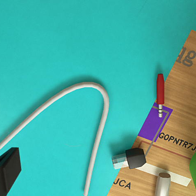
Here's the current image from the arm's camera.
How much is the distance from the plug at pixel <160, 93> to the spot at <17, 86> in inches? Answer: ~5.2 in
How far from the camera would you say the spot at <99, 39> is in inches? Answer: ~7.7 in
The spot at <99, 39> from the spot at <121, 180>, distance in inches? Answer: ~6.0 in
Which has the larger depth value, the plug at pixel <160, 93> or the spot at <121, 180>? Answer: the spot at <121, 180>
